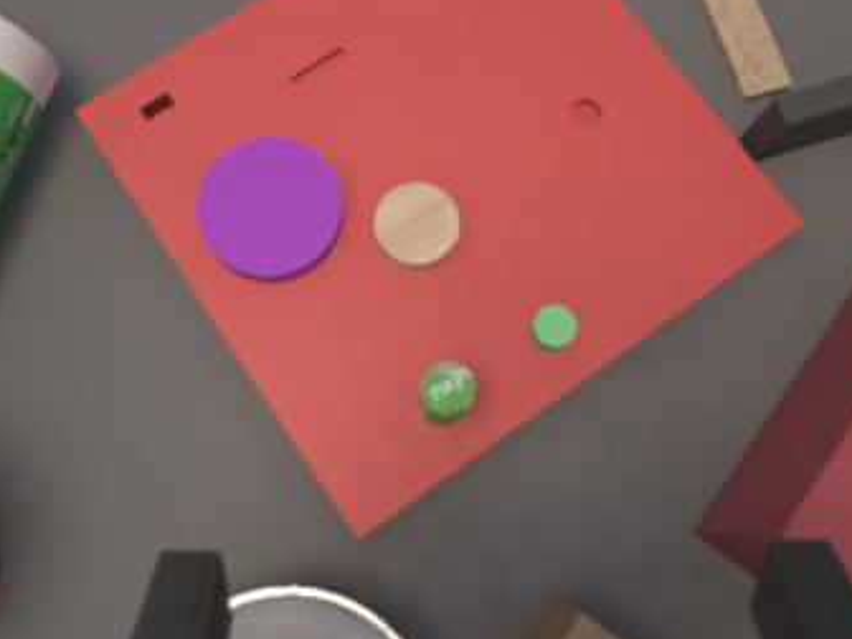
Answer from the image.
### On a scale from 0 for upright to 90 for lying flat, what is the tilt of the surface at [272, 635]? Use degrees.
About 44°.

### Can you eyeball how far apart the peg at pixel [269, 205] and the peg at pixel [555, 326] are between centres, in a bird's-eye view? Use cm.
About 10.1 cm.

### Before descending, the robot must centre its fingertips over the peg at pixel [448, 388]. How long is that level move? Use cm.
About 4.3 cm.

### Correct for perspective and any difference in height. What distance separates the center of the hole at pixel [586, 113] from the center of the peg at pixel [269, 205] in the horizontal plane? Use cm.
About 11.4 cm.

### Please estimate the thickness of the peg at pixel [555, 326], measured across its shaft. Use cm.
About 1.4 cm.

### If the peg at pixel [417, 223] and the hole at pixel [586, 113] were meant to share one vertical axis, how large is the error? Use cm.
About 7.3 cm.

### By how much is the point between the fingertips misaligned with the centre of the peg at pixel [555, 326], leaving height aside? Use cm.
About 7.8 cm.

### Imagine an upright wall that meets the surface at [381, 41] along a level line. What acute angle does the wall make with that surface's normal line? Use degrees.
About 0°.

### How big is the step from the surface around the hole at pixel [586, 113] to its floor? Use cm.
About 0.4 cm.

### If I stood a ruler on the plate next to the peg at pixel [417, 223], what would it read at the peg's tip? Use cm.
About 1.0 cm.

